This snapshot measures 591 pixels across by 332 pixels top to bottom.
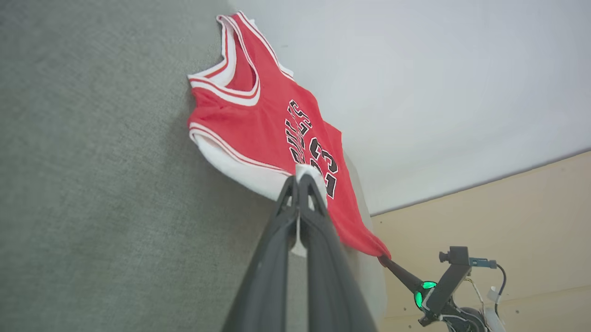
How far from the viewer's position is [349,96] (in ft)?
2.421

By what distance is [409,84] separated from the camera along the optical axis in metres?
0.715

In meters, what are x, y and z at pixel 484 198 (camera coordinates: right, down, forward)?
(0.906, 0.112, 1.033)

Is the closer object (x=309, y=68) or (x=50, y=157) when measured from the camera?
(x=50, y=157)

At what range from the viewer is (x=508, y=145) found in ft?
3.052

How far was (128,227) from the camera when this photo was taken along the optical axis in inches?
5.77

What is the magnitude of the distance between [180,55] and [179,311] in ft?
0.785

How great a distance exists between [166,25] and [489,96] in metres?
0.969

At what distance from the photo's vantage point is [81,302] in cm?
11.6

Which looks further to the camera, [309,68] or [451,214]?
[451,214]

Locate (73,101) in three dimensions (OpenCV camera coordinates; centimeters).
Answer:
(-14.2, -4.7, 13.5)

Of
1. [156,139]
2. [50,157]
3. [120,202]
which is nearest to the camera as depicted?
[50,157]

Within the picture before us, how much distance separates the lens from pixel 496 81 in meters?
0.704

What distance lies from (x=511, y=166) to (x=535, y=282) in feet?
1.744

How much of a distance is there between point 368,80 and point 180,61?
24.35 inches

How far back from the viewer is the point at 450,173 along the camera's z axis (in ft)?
3.555

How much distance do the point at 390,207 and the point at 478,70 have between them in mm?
816

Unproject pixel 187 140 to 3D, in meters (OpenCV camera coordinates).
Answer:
(-0.098, -0.032, 0.204)

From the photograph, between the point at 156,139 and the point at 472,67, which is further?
the point at 472,67

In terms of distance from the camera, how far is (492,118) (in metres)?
0.816

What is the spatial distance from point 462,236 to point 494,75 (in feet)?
2.278

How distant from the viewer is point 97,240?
0.131 metres

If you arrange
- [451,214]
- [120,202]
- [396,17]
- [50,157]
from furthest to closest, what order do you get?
[451,214] > [396,17] > [120,202] > [50,157]
